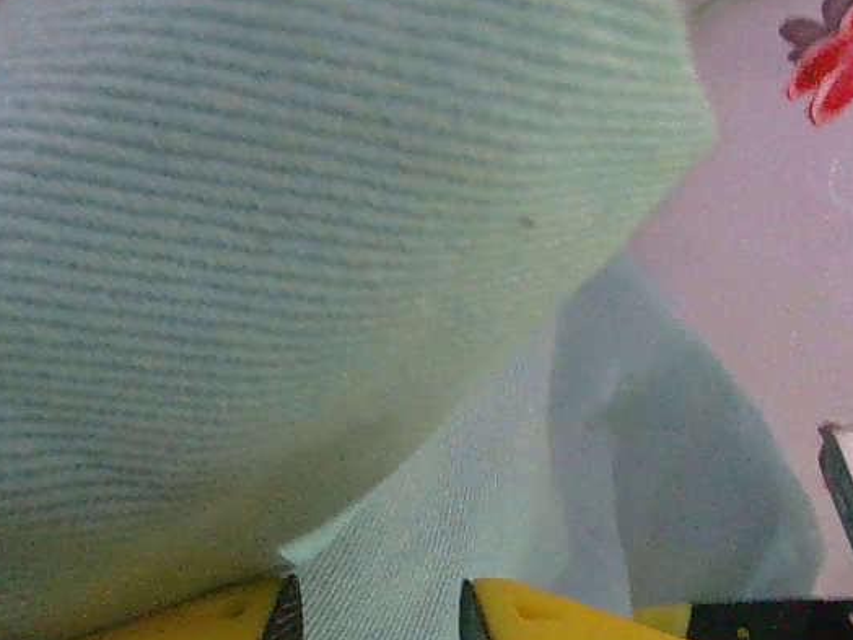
To center the trousers located at [259, 274] on the gripper's axis, what sideways and vertical motion is required? [m] Format: JSON Positive means right and down.
Answer: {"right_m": -0.010, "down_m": -0.054}
What distance is the trousers located at [259, 274] from the camera at? [m] Format: JSON
Answer: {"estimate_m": 0.052}
